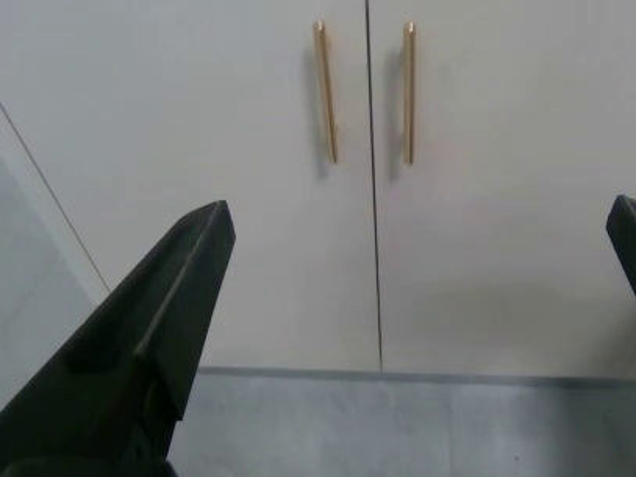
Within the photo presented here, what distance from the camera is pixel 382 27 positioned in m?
0.455

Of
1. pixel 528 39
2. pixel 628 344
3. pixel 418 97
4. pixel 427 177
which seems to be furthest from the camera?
pixel 628 344

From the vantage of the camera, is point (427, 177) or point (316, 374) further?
point (316, 374)

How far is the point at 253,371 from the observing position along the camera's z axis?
1.003 metres

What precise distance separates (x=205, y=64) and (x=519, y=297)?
1.636 feet

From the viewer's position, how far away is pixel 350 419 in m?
0.918

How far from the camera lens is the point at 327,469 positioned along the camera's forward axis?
86.2 centimetres

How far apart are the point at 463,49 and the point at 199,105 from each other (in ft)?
0.898

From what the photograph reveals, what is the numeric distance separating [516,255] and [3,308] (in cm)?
63.7

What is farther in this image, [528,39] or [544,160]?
[544,160]

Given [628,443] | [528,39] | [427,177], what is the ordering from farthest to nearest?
1. [628,443]
2. [427,177]
3. [528,39]

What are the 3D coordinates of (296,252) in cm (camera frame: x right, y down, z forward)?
(-2.8, 1.8, 67.9)

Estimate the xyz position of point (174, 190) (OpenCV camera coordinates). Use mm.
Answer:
(-170, -59, 632)

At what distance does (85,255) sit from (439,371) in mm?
569

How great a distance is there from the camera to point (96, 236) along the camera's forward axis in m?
0.714

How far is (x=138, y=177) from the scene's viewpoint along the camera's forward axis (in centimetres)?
62.7

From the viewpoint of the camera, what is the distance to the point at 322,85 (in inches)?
18.49

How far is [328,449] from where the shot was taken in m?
0.885

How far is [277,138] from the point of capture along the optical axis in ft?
1.833

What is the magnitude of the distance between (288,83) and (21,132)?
12.54 inches

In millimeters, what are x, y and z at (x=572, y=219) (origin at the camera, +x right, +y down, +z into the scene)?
(307, -23, 580)

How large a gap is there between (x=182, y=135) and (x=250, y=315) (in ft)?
1.035

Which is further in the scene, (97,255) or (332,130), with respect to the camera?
(97,255)
